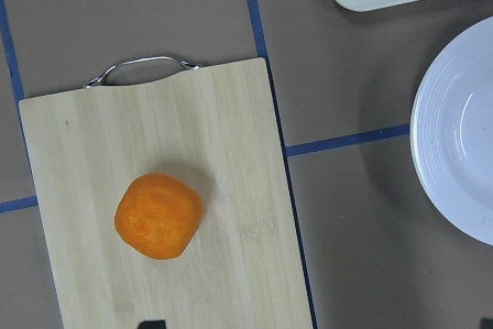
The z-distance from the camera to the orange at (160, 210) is 43.2 cm.
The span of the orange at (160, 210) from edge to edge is 7.0 cm.
